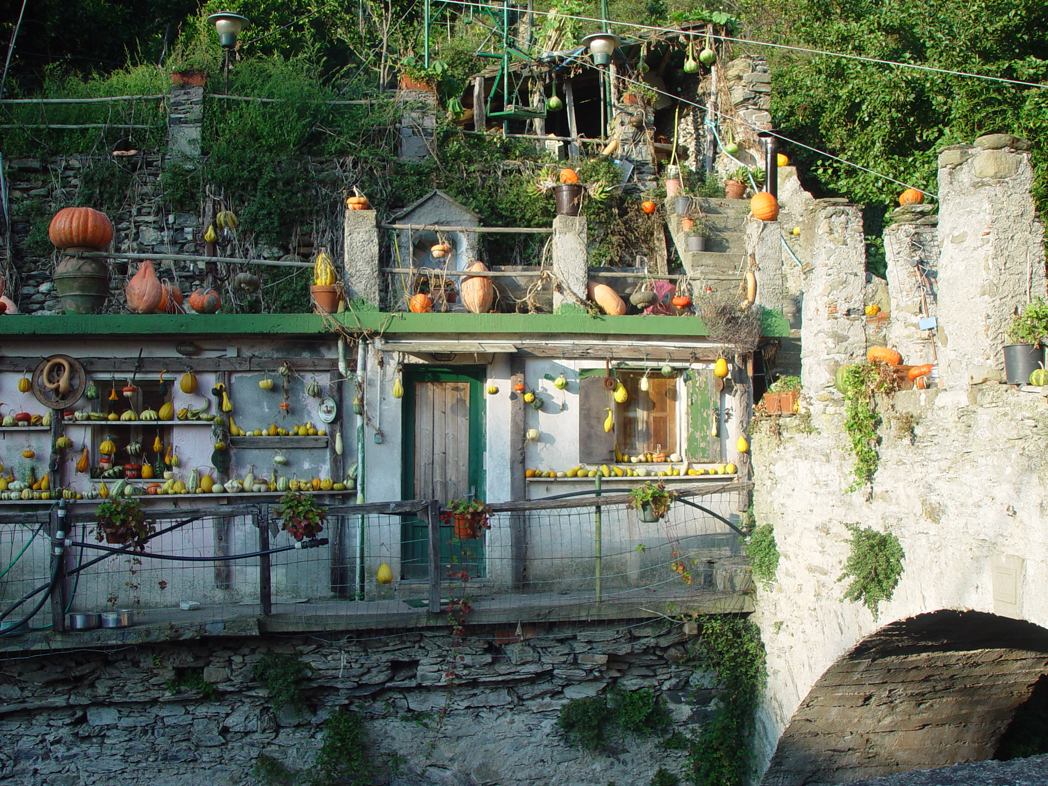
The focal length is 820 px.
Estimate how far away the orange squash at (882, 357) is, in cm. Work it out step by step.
Opposite edges: (866, 353), (902, 358)
Physical size ≈ 33.0 cm
Size in pixels = √((902 − 866)² + (358 − 353)²) = 36 px
Distance from the camera = focal length × physical size / size in pixels = 820 × 33.0 / 36 = 751.7 cm
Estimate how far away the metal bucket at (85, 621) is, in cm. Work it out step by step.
Opposite edges: (66, 620), (100, 620)
Physical size ≈ 30.7 cm
Size in pixels = 100 − 66 = 34 px
Distance from the camera = focal length × physical size / size in pixels = 820 × 30.7 / 34 = 740.4 cm
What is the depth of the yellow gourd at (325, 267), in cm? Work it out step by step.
Opposite edges: (323, 250), (323, 285)
Physical size ≈ 37.8 cm
Size in pixels = 285 − 250 = 35 px
Distance from the camera = focal length × physical size / size in pixels = 820 × 37.8 / 35 = 885.6 cm
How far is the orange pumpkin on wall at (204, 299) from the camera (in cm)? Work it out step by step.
Opposite edges: (188, 301), (221, 301)
Physical size ≈ 37.3 cm
Size in pixels = 221 − 188 = 33 px
Distance from the camera = focal length × physical size / size in pixels = 820 × 37.3 / 33 = 926.8 cm
